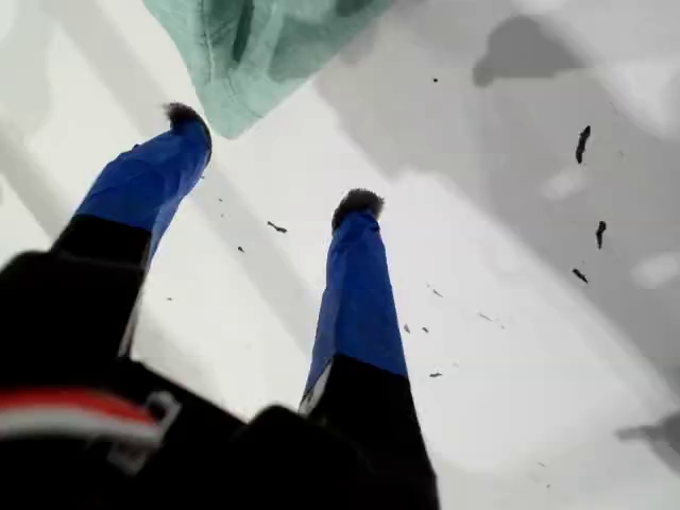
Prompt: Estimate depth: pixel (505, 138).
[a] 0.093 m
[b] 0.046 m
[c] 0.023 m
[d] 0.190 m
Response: d

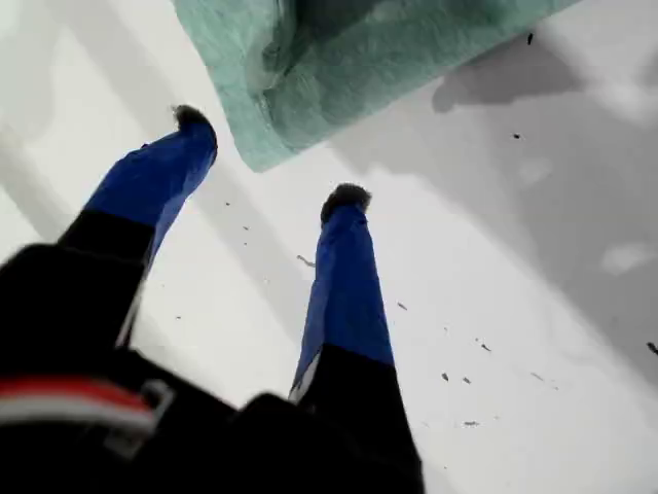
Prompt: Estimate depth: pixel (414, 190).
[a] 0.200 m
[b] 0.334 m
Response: a

